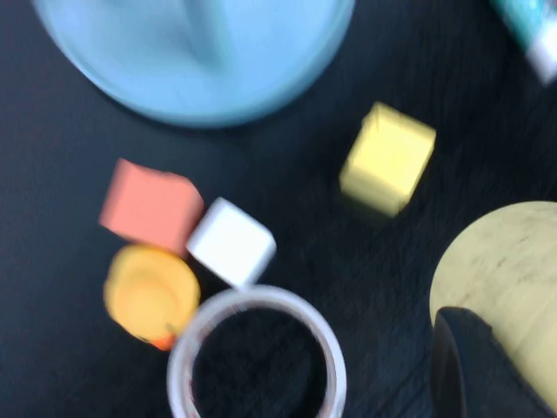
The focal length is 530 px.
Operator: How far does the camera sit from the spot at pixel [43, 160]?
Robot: 33 centimeters.
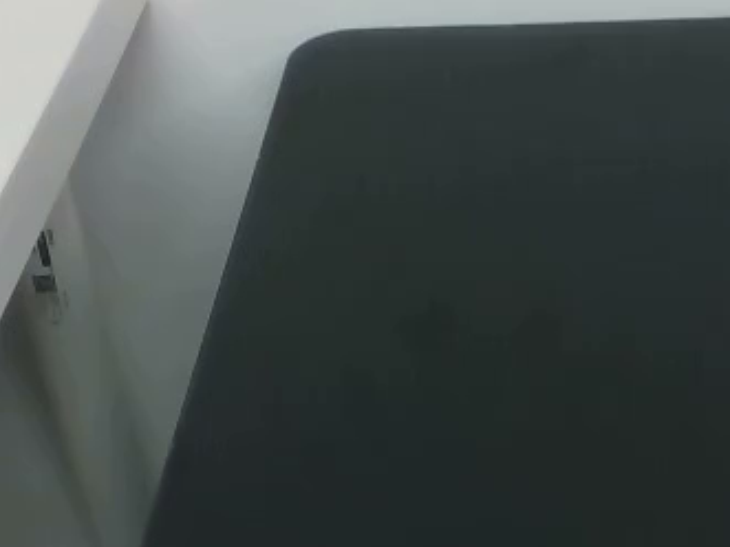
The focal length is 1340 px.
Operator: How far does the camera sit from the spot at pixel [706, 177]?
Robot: 53 centimeters.
